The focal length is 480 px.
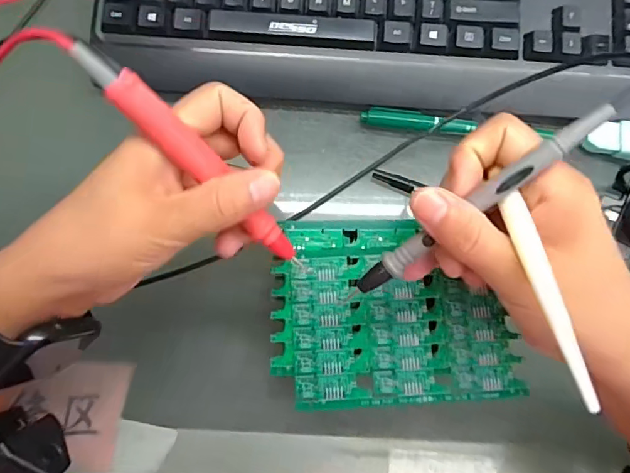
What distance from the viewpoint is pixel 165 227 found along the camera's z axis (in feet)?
0.661

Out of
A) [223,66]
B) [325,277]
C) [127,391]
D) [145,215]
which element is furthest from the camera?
[223,66]

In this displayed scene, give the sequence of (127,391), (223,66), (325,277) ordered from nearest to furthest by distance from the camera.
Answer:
(325,277) < (127,391) < (223,66)

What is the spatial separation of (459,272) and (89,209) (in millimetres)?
166

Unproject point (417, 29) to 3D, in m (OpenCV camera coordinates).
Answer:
(0.069, -0.140, 0.319)

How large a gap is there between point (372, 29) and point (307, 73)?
7.8cm

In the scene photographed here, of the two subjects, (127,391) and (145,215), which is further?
(127,391)

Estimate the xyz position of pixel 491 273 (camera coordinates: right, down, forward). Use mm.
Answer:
(72, 15, 201)

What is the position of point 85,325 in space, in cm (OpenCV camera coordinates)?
(-11.3, 4.3, 23.7)

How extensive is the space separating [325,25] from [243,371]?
23.5cm

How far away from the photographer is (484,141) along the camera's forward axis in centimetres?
21.1

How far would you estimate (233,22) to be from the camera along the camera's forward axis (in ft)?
1.043

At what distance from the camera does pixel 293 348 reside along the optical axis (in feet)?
0.903

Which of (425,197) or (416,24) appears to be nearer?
(425,197)

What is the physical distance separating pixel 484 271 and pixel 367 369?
102 mm

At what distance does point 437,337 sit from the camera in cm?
28.0

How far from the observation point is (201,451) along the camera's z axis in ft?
0.997

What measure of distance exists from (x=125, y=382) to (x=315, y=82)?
26.1 centimetres

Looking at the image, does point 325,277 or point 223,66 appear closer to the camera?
point 325,277

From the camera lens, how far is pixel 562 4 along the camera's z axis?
324 millimetres

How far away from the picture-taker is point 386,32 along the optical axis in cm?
31.8

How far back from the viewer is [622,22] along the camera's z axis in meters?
0.323

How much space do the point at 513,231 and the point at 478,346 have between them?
0.326ft
